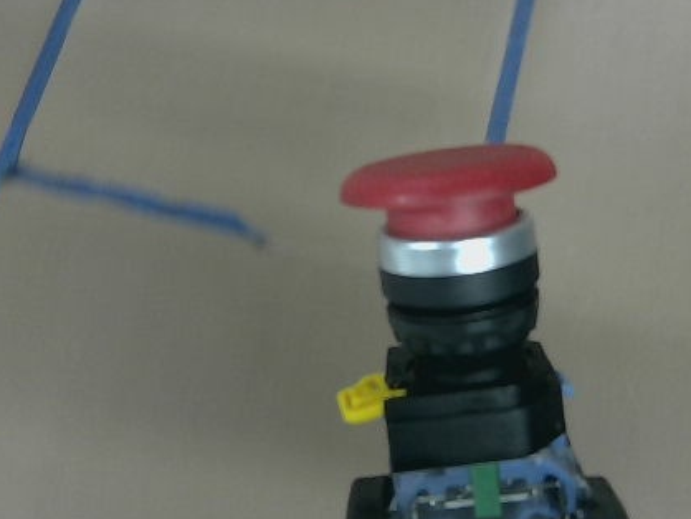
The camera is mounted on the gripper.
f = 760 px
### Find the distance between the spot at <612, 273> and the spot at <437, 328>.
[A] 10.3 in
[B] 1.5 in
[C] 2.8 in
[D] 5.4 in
A

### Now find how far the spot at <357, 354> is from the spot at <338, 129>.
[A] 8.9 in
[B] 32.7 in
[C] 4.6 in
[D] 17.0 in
C

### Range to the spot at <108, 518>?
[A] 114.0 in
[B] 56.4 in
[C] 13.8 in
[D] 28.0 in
C

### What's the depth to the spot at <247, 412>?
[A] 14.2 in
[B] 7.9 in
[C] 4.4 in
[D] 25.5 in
A

